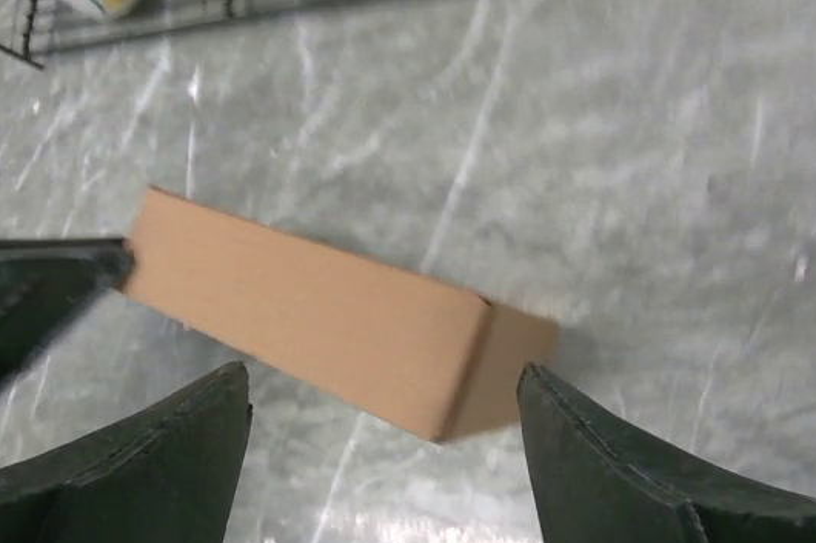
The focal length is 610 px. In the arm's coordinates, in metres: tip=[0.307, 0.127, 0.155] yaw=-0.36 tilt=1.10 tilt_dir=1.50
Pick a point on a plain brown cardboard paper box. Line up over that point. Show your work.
Plain brown cardboard paper box: at (414, 348)
Spot straight below the gripper: (470, 381)
Offset right in the image ≈ -0.018 m
Offset up in the image ≈ 0.011 m
Image right, in the arm's axes = (cos(yaw), sin(yaw)) = (cos(-0.36), sin(-0.36)) = (0.936, -0.352)
Image up, in the arm's axes = (-sin(yaw), cos(yaw)) = (0.352, 0.936)
Move = offset right × image right + offset up × image up = -0.018 × (0.936, -0.352) + 0.011 × (0.352, 0.936) = (-0.013, 0.017) m
Target = tip + move = (0.307, 0.127) + (-0.013, 0.017) = (0.294, 0.144) m
Length of the move = √((-0.013)² + 0.017²) = 0.021 m
Lined up to begin with (within 0.02 m)? 0.021 ≥ 0.02, so no
